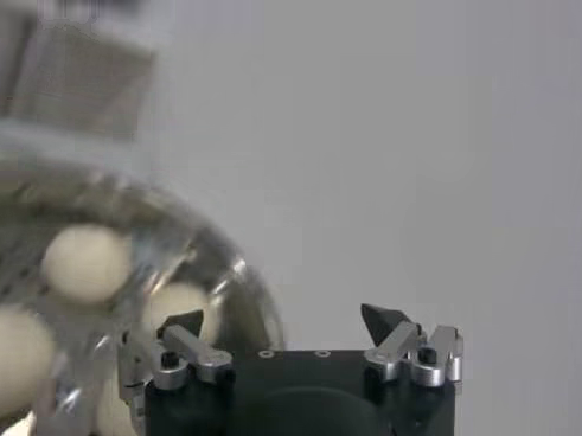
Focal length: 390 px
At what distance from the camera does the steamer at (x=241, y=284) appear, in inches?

about 15.8 inches

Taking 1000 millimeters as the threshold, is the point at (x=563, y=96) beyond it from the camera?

no

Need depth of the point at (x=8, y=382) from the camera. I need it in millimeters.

about 235 millimeters

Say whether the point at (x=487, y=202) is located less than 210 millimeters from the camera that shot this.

no

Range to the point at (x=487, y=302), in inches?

about 17.7 inches

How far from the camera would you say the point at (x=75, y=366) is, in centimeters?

about 28.8 centimeters

